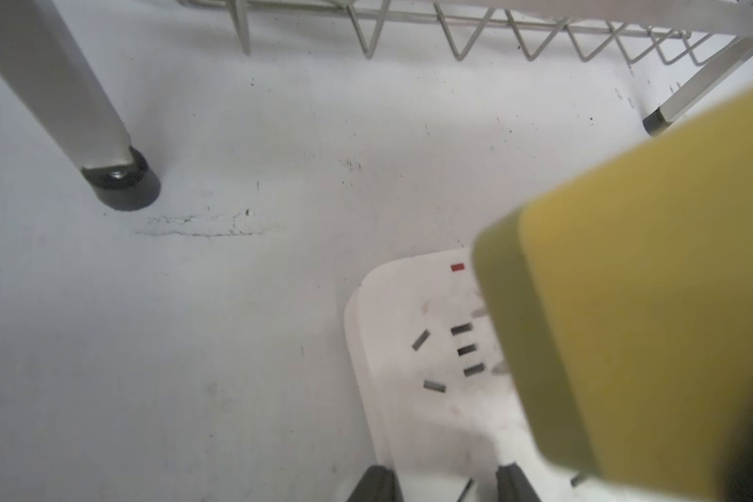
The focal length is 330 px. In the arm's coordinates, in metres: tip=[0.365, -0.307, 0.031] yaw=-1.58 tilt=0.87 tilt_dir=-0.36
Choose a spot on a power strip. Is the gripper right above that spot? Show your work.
Power strip: pixel (417, 379)
Where the gripper would land: (412, 461)
Error right in the image ≈ 0.001 m
Error up in the image ≈ 0.021 m
Image right, in the arm's axes = (cos(yaw), sin(yaw)) = (cos(-1.58), sin(-1.58)) = (-0.009, -1.000)
Image up, in the arm's axes = (-sin(yaw), cos(yaw)) = (1.000, -0.009)
Move = error right * image right + error up * image up = 0.001 * (-0.009, -1.000) + 0.021 * (1.000, -0.009) = (0.021, -0.001) m
Goal = tip + move = (0.365, -0.307) + (0.021, -0.001) = (0.386, -0.308) m
Distance to move = sqrt(0.021^2 + (-0.001)^2) = 0.021 m
Lined up (within 0.02 m)? 0.021 >= 0.02, so no
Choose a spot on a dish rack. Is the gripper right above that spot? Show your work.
Dish rack: pixel (57, 80)
Where the gripper would land: (412, 461)
Error right in the image ≈ -0.087 m
Error up in the image ≈ 0.072 m
Image right, in the arm's axes = (cos(yaw), sin(yaw)) = (cos(-1.58), sin(-1.58)) = (-0.009, -1.000)
Image up, in the arm's axes = (-sin(yaw), cos(yaw)) = (1.000, -0.009)
Move = error right * image right + error up * image up = -0.087 * (-0.009, -1.000) + 0.072 * (1.000, -0.009) = (0.073, 0.086) m
Goal = tip + move = (0.365, -0.307) + (0.073, 0.086) = (0.438, -0.221) m
Distance to move = sqrt(0.073^2 + 0.086^2) = 0.113 m
Lined up (within 0.02 m)? 0.113 >= 0.02, so no
